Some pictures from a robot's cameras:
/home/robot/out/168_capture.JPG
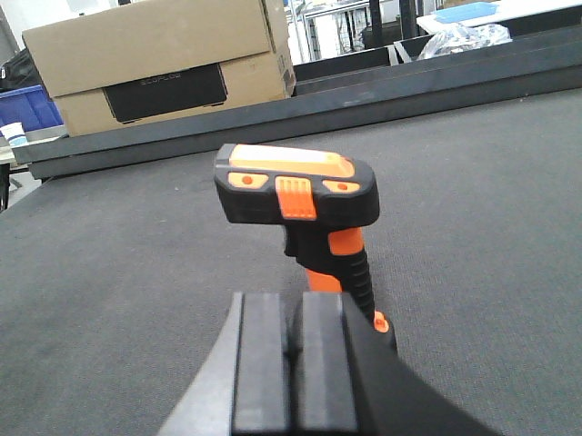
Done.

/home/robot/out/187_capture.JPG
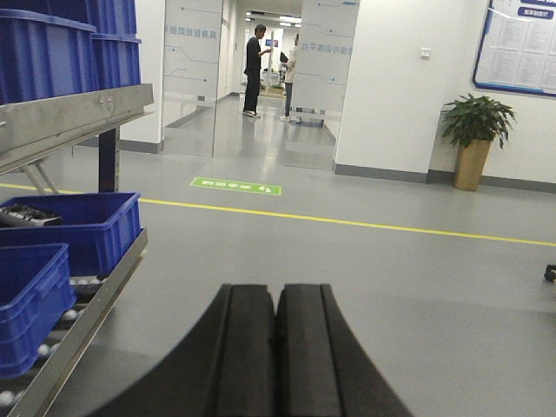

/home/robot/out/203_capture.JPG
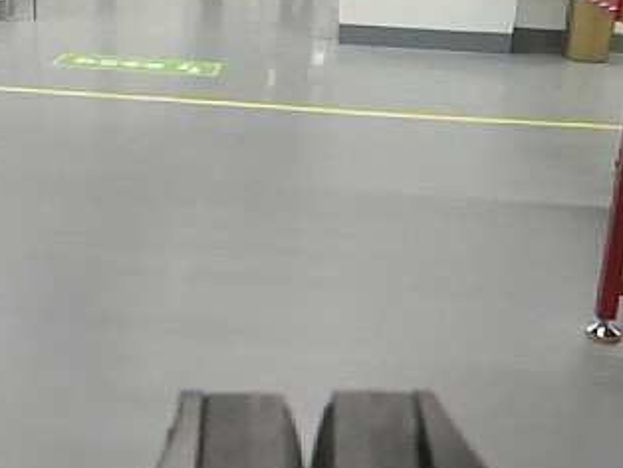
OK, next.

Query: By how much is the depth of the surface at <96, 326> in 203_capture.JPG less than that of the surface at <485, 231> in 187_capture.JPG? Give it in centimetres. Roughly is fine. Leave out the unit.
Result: 94
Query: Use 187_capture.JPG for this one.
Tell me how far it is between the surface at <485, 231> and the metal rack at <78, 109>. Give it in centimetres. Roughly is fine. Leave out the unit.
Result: 292
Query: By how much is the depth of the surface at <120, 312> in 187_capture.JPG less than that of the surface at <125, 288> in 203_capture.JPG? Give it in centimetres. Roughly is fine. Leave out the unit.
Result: 58
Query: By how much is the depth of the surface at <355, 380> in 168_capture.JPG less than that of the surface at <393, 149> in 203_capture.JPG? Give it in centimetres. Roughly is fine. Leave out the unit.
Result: 330
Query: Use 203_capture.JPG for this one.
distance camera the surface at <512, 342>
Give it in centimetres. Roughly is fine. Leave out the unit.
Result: 213
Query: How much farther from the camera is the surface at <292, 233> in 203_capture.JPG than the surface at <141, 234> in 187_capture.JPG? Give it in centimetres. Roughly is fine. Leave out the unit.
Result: 117
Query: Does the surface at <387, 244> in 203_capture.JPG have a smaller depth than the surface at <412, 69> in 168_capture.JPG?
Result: nope
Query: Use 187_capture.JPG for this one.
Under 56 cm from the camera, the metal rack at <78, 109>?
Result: nope
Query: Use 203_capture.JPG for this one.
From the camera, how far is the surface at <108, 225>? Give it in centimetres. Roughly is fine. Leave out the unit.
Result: 262
